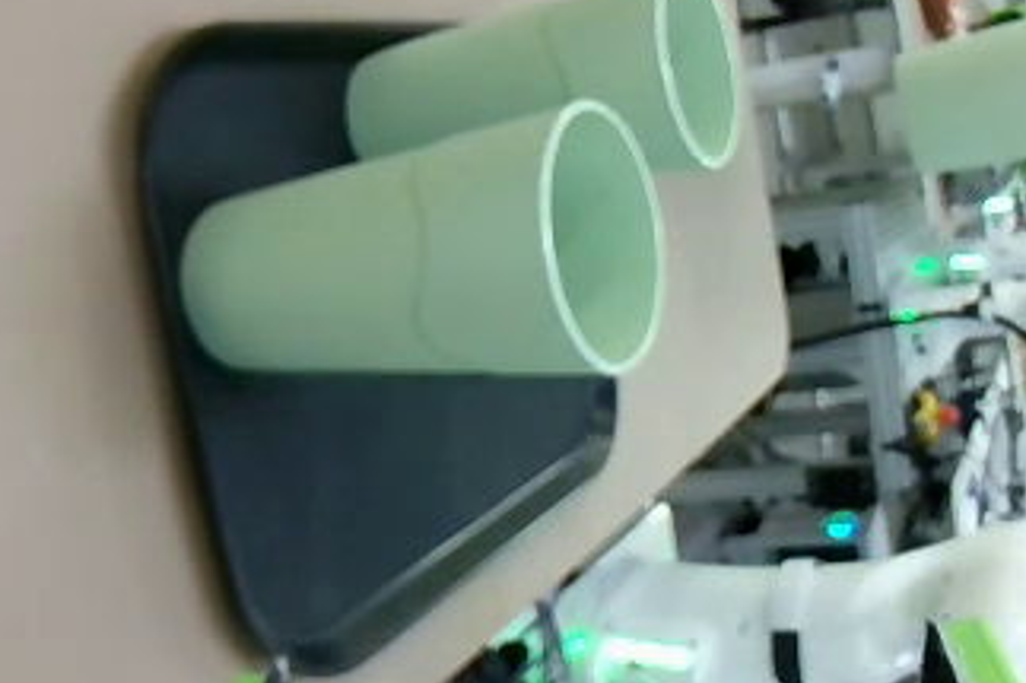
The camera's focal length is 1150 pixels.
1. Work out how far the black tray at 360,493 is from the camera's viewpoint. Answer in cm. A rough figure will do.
49 centimetres.
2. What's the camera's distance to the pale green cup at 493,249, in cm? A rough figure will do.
33 centimetres.
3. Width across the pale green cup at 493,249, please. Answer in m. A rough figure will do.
0.07 metres.
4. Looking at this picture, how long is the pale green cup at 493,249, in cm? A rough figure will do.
17 centimetres.
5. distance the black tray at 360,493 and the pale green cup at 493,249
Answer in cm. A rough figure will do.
20 centimetres.
